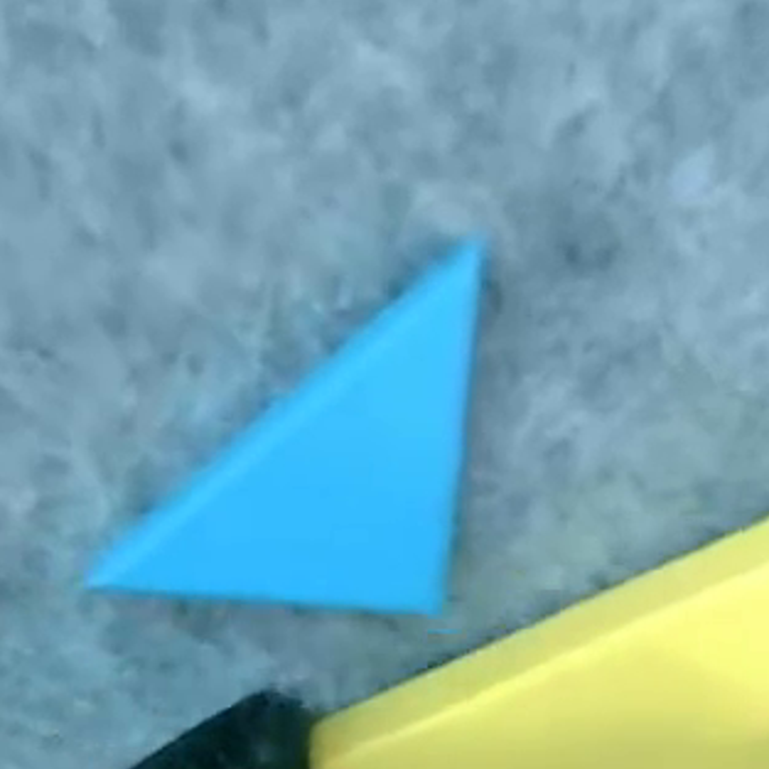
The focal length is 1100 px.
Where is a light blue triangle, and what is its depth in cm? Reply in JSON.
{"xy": [325, 475], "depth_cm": 9.9}
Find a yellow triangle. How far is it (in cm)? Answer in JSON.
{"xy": [644, 684], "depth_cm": 10.8}
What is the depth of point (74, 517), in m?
0.11
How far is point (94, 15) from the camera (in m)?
0.09
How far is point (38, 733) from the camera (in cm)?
12.1
